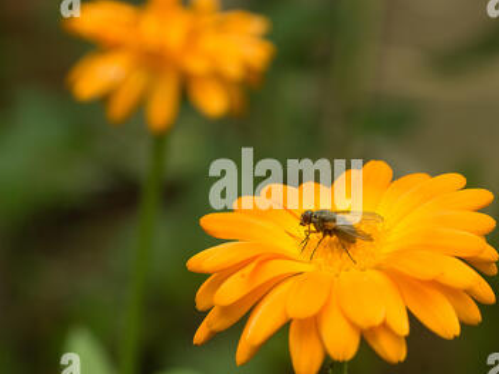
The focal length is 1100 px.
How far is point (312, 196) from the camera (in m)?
0.17
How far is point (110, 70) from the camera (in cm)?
23.3
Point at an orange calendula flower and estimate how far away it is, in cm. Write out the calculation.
Location: (347, 266)
Edges: (199, 289), (486, 243)
Size in the image = √((486 − 199)² + (289 − 243)²) = 291 px
Real size ≈ 4.0 cm
Depth = focal length × real size ÷ size in the image = 1100 × 4.0 ÷ 291 = 15.1 cm
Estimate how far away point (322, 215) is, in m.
0.17
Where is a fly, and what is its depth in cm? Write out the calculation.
Location: (337, 226)
Edges: (299, 223), (383, 219)
Size in the image = √((383 − 299)² + (223 − 219)²) = 84 px
Real size ≈ 1.3 cm
Depth = focal length × real size ÷ size in the image = 1100 × 1.3 ÷ 84 = 17.0 cm
